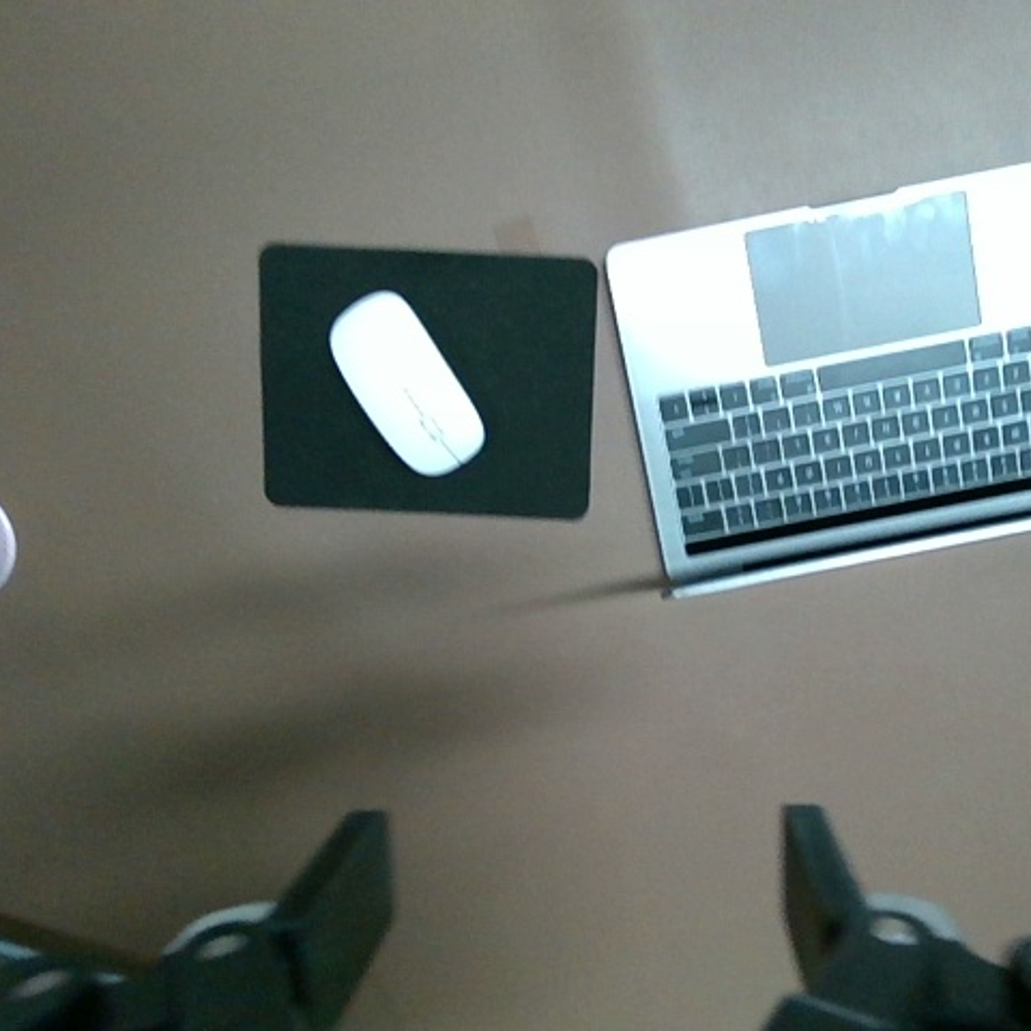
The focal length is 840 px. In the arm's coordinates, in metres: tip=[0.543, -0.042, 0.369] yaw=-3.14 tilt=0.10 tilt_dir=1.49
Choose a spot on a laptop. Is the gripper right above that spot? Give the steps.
Laptop: pixel (879, 370)
Where the gripper would land: (629, 511)
Offset right in the picture ≈ 0.155 m
Offset up in the picture ≈ 0.086 m
Picture right, in the arm's axes = (cos(yaw), sin(yaw)) = (cos(-3.14), sin(-3.14)) = (-1.000, -0.002)
Picture up, in the arm's axes = (-sin(yaw), cos(yaw)) = (0.002, -1.000)
Move = offset right * picture right + offset up * picture up = 0.155 * (-1.000, -0.002) + 0.086 * (0.002, -1.000) = (-0.155, -0.086) m
New position = tip + move = (0.543, -0.042) + (-0.155, -0.086) = (0.388, -0.128) m
Distance to move = sqrt((-0.155)^2 + (-0.086)^2) = 0.177 m
Lined up (within 0.02 m)? 0.177 >= 0.02, so no
